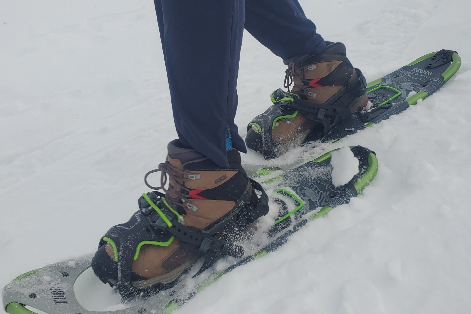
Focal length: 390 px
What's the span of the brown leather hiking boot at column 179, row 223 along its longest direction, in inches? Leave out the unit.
11.4
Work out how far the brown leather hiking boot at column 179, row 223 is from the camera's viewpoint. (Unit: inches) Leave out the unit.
24.8
